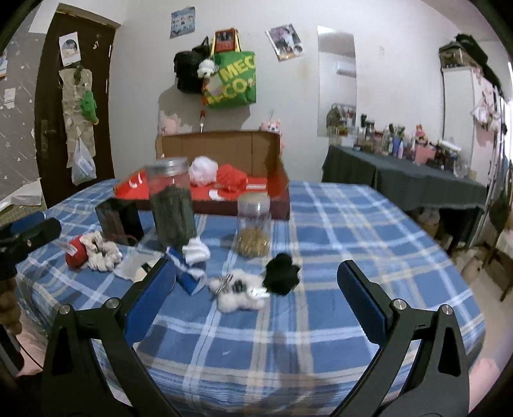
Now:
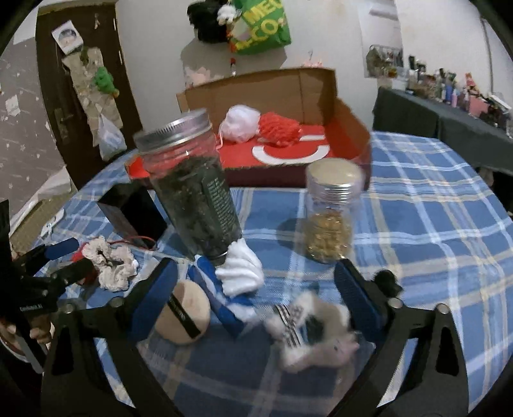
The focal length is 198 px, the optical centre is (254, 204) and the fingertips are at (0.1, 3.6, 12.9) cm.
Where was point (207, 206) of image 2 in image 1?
[180, 214]
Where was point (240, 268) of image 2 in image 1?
[197, 246]
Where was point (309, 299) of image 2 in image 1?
[237, 271]
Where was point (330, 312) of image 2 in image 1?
[251, 278]
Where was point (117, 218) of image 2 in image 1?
[111, 219]
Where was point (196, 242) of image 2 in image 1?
[168, 240]
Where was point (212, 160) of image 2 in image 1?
[186, 187]
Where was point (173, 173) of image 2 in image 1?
[165, 191]
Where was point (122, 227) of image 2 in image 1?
[112, 227]
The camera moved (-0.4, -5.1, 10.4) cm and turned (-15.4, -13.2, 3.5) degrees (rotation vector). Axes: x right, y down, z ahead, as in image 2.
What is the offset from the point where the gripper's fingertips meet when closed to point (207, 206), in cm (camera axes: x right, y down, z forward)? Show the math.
Same point in image 1: (180, 214)
Lens distortion: small
Without the rotation = (180, 214) rotated by (15.4, 13.2, -3.5) degrees = (227, 164)
Disparity in y = 164 − 206 = -42 px
Pixels from centre = 164 − 204 = -40 px
Depth = (focal length × move down − pixels from centre × move ahead) / disparity = (198 × (-5.1) − (-40) × 10.4) / (-42) = (-1009.8 − (-416)) / (-42) = -593.8 / (-42) = 14.1 cm
Right of the camera = (x − centre x) × depth / focal length = (207 − 254) × 14.1 / 198 = -3.3 cm
Down from the camera = (y − centre y) × depth / focal length = (206 − 204) × 14.1 / 198 = 0.1 cm
Offset = (right, down, depth) − fingertips = (-3.3, 0.1, 14.1) − (0.1, 3.6, 12.9) = (-3.4, -3.5, 1.2) cm
If I closed now, would that point be between the fingertips? no
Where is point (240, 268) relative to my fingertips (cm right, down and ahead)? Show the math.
Same point in image 1: (197, 246)
Lens distortion: small
Without the rotation = (197, 246) rotated by (15.4, 13.2, -3.5) degrees = (246, 193)
Disparity in y = 193 − 268 = -75 px
Pixels from centre = 193 − 204 = -11 px
Depth = (focal length × move down − pixels from centre × move ahead) / disparity = (198 × (-5.1) − (-11) × 10.4) / (-75) = (-1009.8 − (-114.4)) / (-75) = -895.4 / (-75) = 11.9 cm
Right of the camera ≈ -0.9 cm
Down from the camera ≈ 4.0 cm
Offset = (right, down, depth) − fingertips = (-0.9, 4.0, 11.9) − (0.1, 3.6, 12.9) = (-1.0, 0.4, -1.0) cm
If I closed now, would that point be between the fingertips? yes
